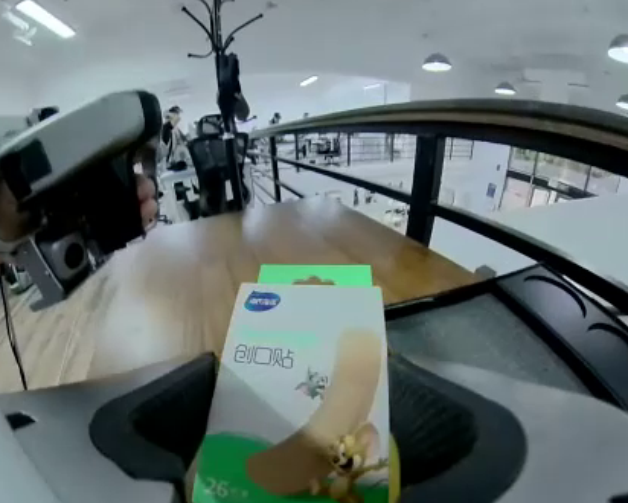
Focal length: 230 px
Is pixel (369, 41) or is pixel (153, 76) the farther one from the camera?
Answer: Pixel (369, 41).
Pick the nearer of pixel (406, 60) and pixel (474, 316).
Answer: Pixel (474, 316).
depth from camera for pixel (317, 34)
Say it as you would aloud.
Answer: Three hundred seventy-three centimetres.
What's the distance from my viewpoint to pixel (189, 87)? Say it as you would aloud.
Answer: Three hundred seventy-nine centimetres.
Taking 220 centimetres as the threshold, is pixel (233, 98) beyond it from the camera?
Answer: Nope.
